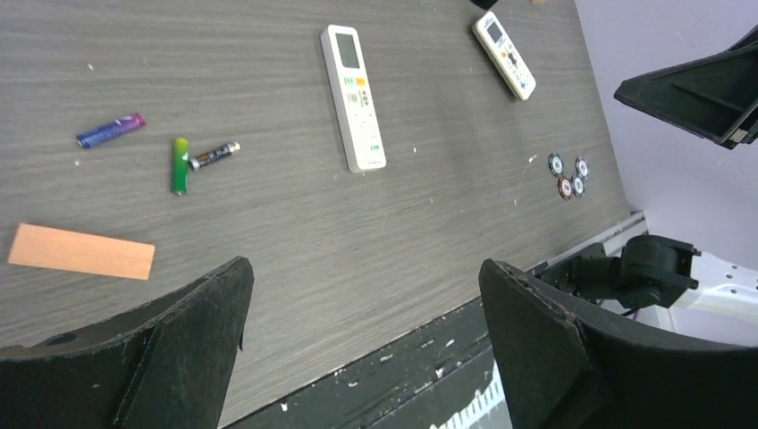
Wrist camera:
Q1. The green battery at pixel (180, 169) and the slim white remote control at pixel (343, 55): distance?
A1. 19.5 centimetres

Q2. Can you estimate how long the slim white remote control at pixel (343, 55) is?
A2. 14.9 centimetres

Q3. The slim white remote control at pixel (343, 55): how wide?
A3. 3.9 centimetres

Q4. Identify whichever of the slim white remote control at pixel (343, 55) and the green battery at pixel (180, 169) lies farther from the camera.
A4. the slim white remote control

